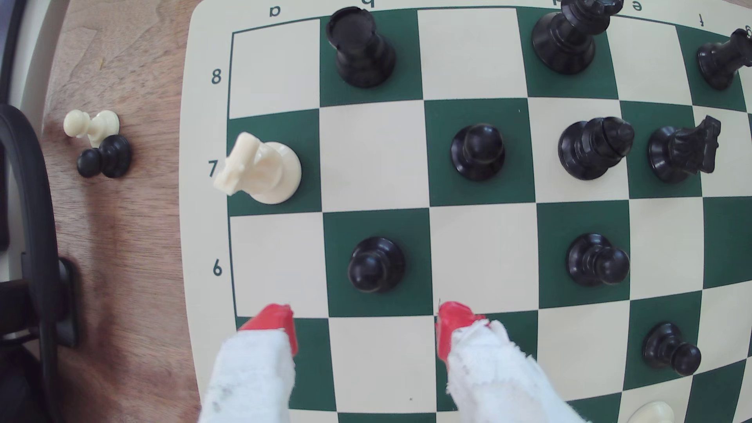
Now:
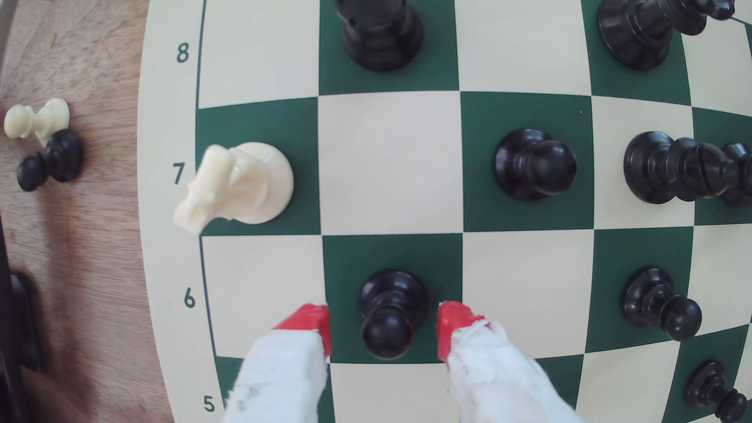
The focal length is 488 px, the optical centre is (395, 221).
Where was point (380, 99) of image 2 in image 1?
[365, 109]
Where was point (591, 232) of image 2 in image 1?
[534, 205]
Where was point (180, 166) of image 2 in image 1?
[214, 162]
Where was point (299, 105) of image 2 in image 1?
[305, 115]
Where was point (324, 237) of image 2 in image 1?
[324, 214]
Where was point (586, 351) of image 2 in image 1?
[540, 307]
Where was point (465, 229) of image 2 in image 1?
[431, 204]
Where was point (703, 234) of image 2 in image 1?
[639, 206]
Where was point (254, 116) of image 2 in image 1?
[272, 124]
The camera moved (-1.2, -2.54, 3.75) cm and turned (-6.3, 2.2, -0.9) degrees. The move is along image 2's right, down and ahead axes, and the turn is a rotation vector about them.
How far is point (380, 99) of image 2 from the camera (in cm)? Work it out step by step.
In image 1: (365, 109)
Lens distortion: small
Without the rotation = (365, 109) rotated by (6.3, -2.2, 0.9) degrees = (347, 50)
Parallax in y = 50 - 99 = -49 px
Pixels from centre = 50 - 221 = -171 px
Depth = (focal length * move down - pixels from centre * move ahead) / parallax = (488 * (-2.54) - (-171) * 3.75) / (-49) = (-1239.52 - (-641.25)) / (-49) = -598.27 / (-49) = 12.2 cm
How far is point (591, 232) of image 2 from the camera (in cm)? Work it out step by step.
In image 1: (534, 205)
Lens distortion: too large to triangulate
Depth by eye ≈ 12.3 cm
